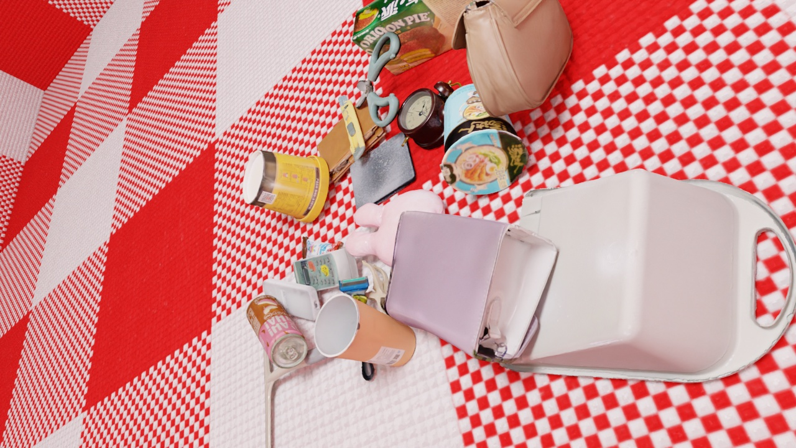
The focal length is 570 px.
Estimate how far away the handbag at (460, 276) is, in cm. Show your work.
Opposite edges: (392, 261), (540, 301)
True span parallel to the image plane ≈ 17.9 cm
Apparent span = sqrt((540 - 392)^2 + (301 - 261)^2) = 153 px
Distance from the camera = focal length * true span / apparent span = 570 * 17.9 / 153 = 66.7 cm
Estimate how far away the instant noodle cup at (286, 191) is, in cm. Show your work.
Opposite edges: (242, 185), (329, 185)
True span parallel to the image plane ≈ 14.8 cm
Apparent span = 329 - 242 = 87 px
Distance from the camera = focal length * true span / apparent span = 570 * 14.8 / 87 = 97.0 cm
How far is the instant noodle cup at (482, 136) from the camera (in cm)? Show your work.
Opposite edges: (472, 83), (472, 194)
True span parallel to the image plane ≈ 14.5 cm
Apparent span = 194 - 83 = 111 px
Distance from the camera = focal length * true span / apparent span = 570 * 14.5 / 111 = 74.5 cm
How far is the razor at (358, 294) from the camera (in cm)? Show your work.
Opposite edges: (359, 277), (366, 380)
True span parallel to the image plane ≈ 14.4 cm
Apparent span = sqrt((366 - 359)^2 + (380 - 277)^2) = 103 px
Distance from the camera = focal length * true span / apparent span = 570 * 14.4 / 103 = 79.7 cm
